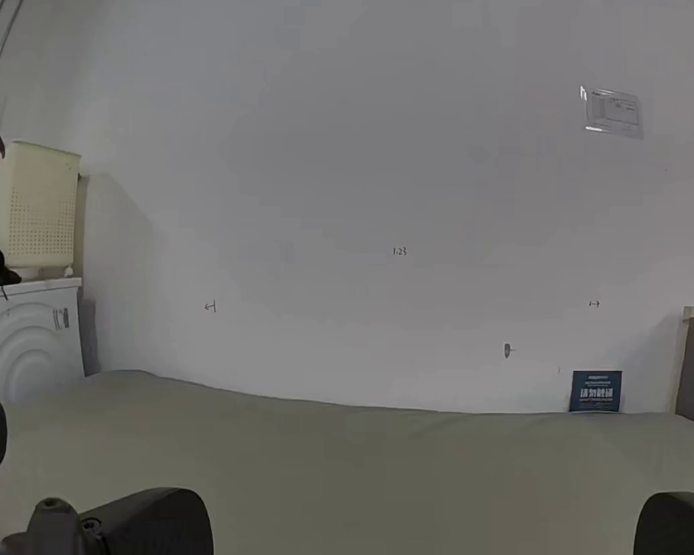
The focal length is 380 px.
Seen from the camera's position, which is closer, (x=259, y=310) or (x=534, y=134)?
(x=534, y=134)

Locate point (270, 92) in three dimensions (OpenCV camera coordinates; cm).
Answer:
(-28.2, -62.7, 120.6)

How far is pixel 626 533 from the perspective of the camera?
389 mm

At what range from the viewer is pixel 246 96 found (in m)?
1.228

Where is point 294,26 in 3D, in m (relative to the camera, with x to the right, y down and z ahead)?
(-0.228, -0.889, 1.183)

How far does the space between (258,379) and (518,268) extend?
89.9 centimetres

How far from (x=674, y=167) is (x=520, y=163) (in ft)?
1.810

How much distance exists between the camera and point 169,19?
4.324ft

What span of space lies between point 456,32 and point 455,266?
0.781m

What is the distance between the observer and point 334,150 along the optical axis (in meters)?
1.156

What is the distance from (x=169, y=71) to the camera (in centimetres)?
131.3

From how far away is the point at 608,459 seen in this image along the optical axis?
0.632m

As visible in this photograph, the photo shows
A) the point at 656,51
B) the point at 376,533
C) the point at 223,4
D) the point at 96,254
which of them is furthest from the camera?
the point at 96,254

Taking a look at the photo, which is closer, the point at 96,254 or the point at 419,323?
the point at 419,323

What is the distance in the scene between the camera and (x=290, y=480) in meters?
0.662

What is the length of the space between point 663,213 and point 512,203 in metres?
0.523

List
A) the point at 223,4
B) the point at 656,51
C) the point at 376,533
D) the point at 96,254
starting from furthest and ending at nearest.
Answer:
the point at 96,254 > the point at 223,4 > the point at 656,51 > the point at 376,533

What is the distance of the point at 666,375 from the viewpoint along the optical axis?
0.902 meters

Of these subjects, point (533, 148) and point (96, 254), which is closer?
point (533, 148)

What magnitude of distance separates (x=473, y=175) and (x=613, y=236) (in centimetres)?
47.5

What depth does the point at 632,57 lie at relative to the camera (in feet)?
2.980

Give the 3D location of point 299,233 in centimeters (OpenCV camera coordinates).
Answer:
(-15.1, -13.7, 118.5)

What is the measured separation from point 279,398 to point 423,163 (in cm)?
86.9
